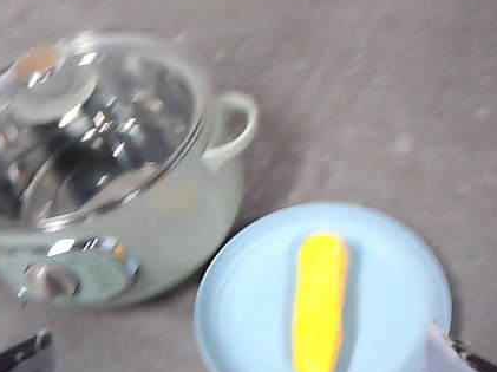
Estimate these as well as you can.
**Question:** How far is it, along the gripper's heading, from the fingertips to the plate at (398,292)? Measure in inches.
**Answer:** Approx. 10.8 inches.

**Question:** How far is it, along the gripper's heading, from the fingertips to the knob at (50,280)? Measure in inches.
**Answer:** Approx. 10.0 inches.

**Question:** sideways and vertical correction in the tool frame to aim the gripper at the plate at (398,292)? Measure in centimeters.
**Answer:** You'd move 12.6 centimeters right and 12.2 centimeters down.

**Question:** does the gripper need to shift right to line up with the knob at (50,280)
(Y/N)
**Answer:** N

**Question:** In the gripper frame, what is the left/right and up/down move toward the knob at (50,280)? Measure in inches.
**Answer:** Move the gripper 5.8 inches left and 4.0 inches down.

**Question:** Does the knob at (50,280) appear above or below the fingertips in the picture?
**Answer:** The knob at (50,280) appears above the fingertips in the picture.

